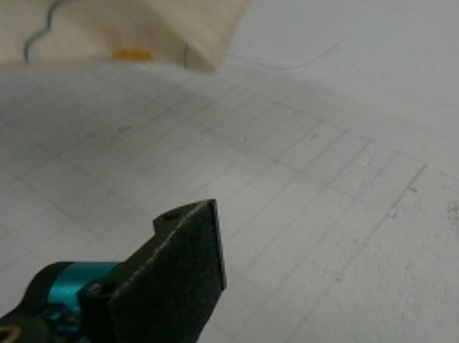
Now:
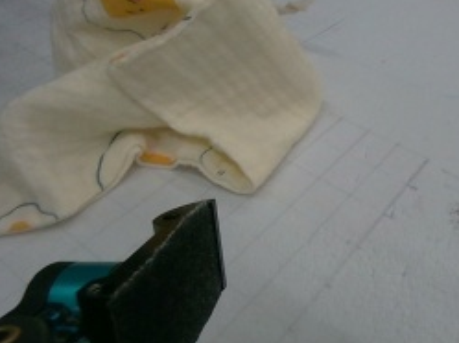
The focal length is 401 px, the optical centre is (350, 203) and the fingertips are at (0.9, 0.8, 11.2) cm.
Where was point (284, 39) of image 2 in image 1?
[289, 62]
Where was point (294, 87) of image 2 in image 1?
[300, 106]
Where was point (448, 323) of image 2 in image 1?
[448, 309]
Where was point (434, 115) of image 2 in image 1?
[431, 123]
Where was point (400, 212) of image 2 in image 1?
[402, 212]
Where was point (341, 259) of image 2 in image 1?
[350, 256]
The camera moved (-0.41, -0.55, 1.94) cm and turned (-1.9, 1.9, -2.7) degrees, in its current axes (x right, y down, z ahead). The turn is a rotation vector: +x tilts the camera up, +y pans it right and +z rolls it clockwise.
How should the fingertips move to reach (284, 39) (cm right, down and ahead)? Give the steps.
Match in image 1: (289, 62)
Lens distortion: small
Corrected for the turn = (289, 62) rotated by (1.9, -1.9, 2.7) degrees = (282, 43)
Shift in y = 43 - 39 = 4 px, too small to triangulate
Depth by eye ≈ 20.6 cm
Right of the camera = (x - centre x) · depth / focal length = (284 - 350) · 20.6 / 401 = -3.4 cm
Down from the camera = (y - centre y) · depth / focal length = (39 - 203) · 20.6 / 401 = -8.4 cm
From the fingertips = (right, down, depth) - fingertips = (-3.4, -8.4, 20.6) - (0.9, 0.8, 11.2) = (-4.3, -9.2, 9.4) cm
Is that point where the fingertips would close? no
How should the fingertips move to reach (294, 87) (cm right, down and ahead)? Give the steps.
Match in image 1: (300, 106)
Lens distortion: small
Corrected for the turn = (300, 106) rotated by (1.9, -1.9, 2.7) degrees = (291, 89)
Shift in x = 291 - 294 = -3 px, too small to triangulate
Depth by eye ≈ 22.2 cm
Right of the camera = (x - centre x) · depth / focal length = (294 - 350) · 22.2 / 401 = -3.1 cm
Down from the camera = (y - centre y) · depth / focal length = (87 - 203) · 22.2 / 401 = -6.4 cm
From the fingertips = (right, down, depth) - fingertips = (-3.1, -6.4, 22.2) - (0.9, 0.8, 11.2) = (-4.0, -7.2, 11.0) cm
Is that point where the fingertips would close? no
